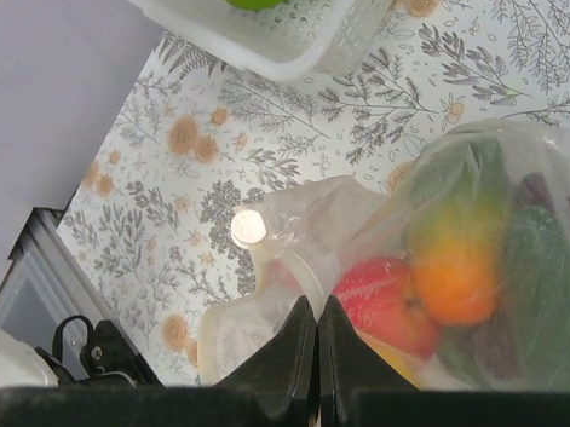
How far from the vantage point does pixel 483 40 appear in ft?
1.244

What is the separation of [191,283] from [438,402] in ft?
1.662

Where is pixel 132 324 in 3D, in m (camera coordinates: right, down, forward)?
(-0.179, 0.132, 0.567)

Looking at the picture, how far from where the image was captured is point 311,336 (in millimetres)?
106

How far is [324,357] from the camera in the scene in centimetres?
9.4

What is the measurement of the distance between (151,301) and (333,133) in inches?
11.21

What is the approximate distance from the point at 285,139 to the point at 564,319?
0.970ft

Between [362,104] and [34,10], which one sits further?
[34,10]

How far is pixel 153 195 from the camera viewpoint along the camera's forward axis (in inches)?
22.59

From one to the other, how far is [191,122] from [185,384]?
11.35 inches

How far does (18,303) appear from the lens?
2.321ft

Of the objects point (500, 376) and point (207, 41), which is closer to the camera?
point (500, 376)

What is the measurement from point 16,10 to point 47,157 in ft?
0.623

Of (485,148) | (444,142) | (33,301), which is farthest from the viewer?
(33,301)

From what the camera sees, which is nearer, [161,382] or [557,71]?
[557,71]

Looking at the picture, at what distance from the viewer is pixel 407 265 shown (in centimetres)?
27.6

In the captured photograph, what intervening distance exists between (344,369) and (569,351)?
0.897 ft

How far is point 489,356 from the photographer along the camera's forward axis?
27.5 cm

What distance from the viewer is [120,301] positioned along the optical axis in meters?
0.583

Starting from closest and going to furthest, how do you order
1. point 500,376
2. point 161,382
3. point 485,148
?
point 500,376 < point 485,148 < point 161,382

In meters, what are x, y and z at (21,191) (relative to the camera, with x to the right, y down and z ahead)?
(-0.352, -0.028, 0.665)

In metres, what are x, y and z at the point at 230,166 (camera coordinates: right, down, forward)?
(-0.056, -0.049, 0.512)

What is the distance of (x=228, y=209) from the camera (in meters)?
0.506
